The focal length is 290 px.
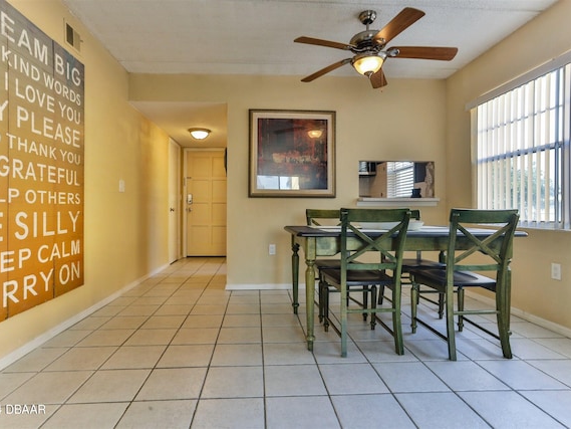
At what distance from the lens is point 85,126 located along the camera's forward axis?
243 centimetres

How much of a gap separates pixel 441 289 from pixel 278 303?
147cm

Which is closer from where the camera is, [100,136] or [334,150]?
[100,136]

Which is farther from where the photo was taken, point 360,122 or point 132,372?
point 360,122

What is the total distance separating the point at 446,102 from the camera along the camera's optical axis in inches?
137

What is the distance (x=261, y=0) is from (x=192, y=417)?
2607mm

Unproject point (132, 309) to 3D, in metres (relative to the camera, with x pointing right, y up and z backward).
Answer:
(-1.36, -0.85, -2.61)

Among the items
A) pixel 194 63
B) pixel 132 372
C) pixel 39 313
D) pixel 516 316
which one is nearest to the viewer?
pixel 132 372

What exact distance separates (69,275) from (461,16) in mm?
3660

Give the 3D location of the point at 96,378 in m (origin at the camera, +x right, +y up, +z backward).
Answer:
(-0.98, -0.85, -1.53)

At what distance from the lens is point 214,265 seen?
4.81 m

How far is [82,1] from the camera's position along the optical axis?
7.14ft

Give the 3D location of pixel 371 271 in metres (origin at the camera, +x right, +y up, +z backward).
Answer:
(0.61, -0.40, -2.06)

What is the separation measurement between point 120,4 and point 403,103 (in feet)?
9.62

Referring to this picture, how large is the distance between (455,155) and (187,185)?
4.38 metres

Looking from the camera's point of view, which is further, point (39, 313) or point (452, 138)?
point (452, 138)

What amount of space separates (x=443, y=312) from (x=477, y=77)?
2.36 m

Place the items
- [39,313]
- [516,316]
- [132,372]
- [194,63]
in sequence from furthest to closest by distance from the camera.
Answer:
[194,63] → [516,316] → [39,313] → [132,372]

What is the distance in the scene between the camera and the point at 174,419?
1223mm

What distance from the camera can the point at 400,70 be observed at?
129 inches

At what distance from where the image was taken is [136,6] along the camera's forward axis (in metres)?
2.22

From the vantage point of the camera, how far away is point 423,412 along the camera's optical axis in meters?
1.26

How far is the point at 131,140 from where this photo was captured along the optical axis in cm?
333
